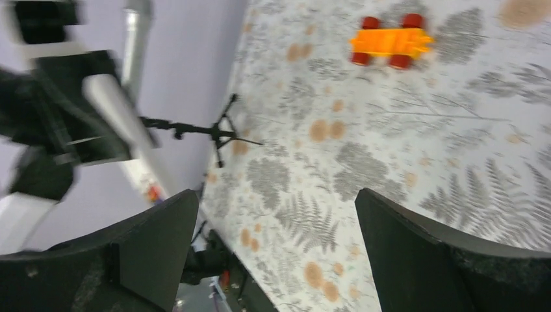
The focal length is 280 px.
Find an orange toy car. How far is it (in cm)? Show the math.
Pixel: (398, 43)
Edge pixels: (352, 45), (433, 39)
Size in the image = sqrt((433 - 352)^2 + (45 - 39)^2) = 81 px
Real size ≈ 10.7 cm
Depth = focal length * real size / size in the image = 280 * 10.7 / 81 = 37.0 cm
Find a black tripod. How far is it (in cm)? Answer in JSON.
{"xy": [157, 123], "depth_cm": 56.0}
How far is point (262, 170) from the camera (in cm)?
59.9
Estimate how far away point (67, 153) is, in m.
0.266
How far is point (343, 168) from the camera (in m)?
0.431
